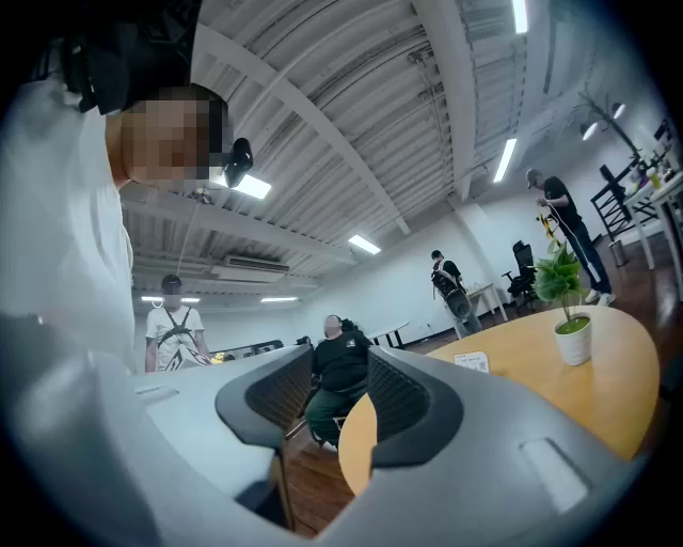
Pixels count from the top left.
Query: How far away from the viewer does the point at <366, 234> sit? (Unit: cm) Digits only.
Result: 424
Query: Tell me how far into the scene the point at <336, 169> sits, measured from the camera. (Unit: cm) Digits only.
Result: 211
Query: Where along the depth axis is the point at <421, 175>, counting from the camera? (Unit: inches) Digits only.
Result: 106
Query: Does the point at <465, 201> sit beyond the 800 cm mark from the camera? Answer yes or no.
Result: no
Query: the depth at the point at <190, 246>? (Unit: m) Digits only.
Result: 2.33
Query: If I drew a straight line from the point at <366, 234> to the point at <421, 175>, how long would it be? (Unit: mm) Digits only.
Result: 1978
